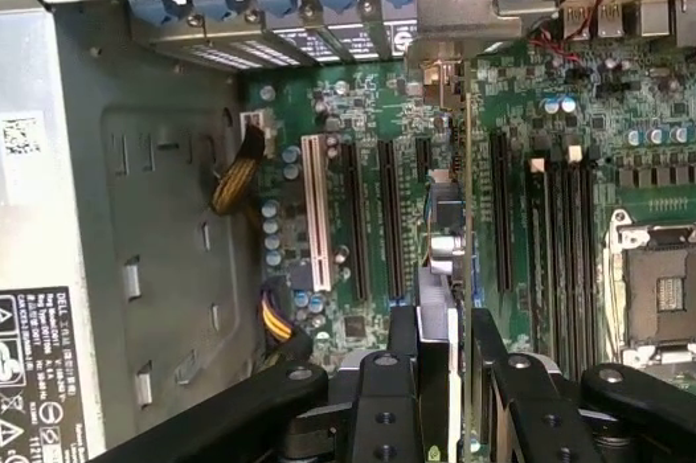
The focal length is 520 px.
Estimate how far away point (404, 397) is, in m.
0.091
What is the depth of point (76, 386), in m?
0.153
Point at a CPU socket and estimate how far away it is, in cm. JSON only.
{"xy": [664, 271], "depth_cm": 29.2}
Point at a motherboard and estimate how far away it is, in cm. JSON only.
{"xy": [635, 164], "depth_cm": 28.9}
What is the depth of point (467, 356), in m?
0.126
